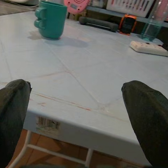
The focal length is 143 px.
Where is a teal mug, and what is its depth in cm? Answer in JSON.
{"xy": [52, 19], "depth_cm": 39.1}
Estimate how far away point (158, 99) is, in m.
0.071
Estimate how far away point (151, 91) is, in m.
0.078
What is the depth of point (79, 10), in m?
0.765
